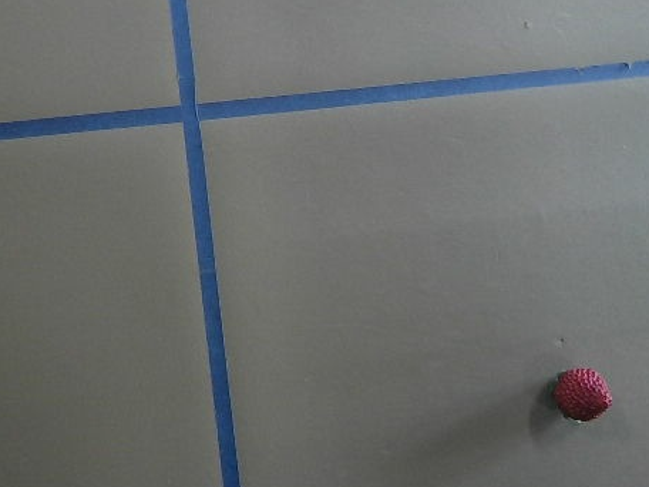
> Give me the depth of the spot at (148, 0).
Close to 37.8cm.
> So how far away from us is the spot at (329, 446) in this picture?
Maybe 38.7cm.
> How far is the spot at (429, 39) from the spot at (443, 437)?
The distance is about 23.5cm.
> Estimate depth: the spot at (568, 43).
I'd say 39.7cm.
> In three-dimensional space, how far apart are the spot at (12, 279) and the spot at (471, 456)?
28.5cm
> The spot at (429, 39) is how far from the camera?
Maybe 39.1cm.
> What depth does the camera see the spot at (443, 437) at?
Approximately 39.2cm.
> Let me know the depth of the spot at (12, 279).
Somewhere near 37.3cm.
